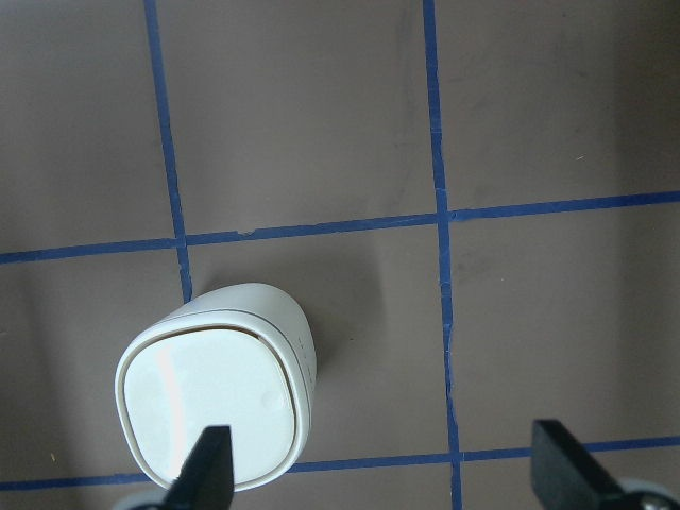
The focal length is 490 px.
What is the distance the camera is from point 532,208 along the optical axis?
0.444m

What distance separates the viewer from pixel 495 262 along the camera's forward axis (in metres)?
0.453

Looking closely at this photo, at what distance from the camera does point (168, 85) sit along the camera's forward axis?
43.5 centimetres

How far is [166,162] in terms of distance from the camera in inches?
17.58

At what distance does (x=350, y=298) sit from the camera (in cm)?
46.3

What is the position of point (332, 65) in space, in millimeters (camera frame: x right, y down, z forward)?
(-9, -165, 429)

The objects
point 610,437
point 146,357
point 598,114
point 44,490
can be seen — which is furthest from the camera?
point 44,490

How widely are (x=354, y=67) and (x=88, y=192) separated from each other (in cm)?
26.6

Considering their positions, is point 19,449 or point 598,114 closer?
point 598,114

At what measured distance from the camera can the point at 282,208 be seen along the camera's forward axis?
1.480 feet

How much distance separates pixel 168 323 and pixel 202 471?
0.235 m

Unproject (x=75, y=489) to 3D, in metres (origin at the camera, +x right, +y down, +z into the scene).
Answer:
(-0.275, 0.242, 0.507)

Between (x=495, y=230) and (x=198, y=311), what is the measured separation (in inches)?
10.55

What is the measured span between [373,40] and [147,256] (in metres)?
0.282

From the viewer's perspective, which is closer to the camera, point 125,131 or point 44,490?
point 125,131

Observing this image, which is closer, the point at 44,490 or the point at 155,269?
the point at 155,269

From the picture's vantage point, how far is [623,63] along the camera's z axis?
420 mm

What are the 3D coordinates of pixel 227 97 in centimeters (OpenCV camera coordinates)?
(-10.1, -13.9, 43.6)

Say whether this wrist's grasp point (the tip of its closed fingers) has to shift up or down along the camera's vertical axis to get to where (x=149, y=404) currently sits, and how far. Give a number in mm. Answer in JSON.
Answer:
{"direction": "down", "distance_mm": 45}

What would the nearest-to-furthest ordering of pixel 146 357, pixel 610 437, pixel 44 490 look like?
pixel 146 357 → pixel 610 437 → pixel 44 490

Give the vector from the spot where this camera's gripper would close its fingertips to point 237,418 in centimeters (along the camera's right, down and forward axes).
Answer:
(-8.4, 5.5, 18.0)

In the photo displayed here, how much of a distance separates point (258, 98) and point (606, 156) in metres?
0.310

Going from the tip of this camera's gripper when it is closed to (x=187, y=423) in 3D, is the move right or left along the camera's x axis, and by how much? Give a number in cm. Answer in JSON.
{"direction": "left", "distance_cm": 11.9}

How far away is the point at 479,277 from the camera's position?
17.94 inches

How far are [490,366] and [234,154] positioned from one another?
12.15 inches

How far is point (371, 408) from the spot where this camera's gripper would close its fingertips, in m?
0.333

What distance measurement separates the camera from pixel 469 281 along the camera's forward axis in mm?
457
